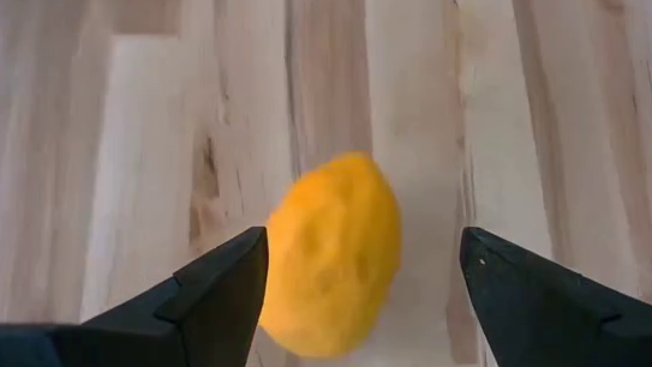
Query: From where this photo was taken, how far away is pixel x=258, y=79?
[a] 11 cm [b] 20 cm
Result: b
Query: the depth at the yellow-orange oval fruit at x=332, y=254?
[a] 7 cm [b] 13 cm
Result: b
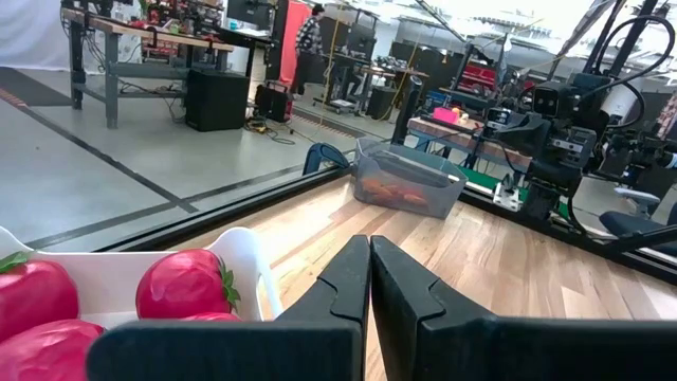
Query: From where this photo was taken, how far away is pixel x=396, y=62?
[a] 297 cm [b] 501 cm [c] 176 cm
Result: b
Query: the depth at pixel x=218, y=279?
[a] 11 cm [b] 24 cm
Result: b
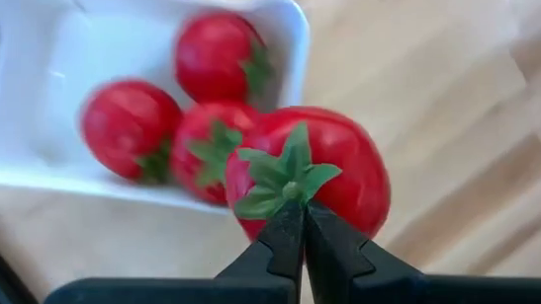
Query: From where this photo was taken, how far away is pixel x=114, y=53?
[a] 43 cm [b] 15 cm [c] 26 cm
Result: c
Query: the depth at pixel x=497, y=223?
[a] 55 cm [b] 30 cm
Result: b
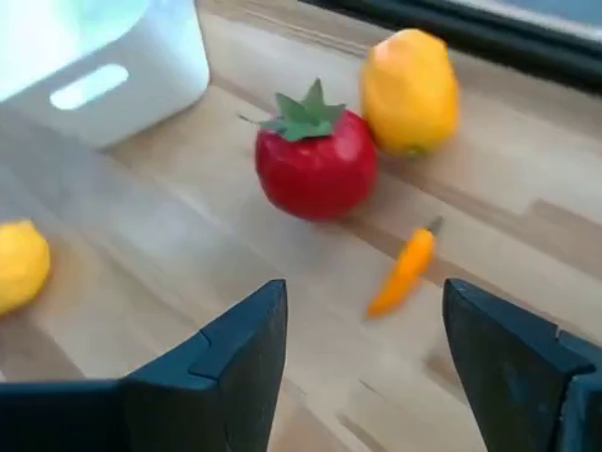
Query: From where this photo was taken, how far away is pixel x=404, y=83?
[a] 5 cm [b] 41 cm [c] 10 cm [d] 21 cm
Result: d
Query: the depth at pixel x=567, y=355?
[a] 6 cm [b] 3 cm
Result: a
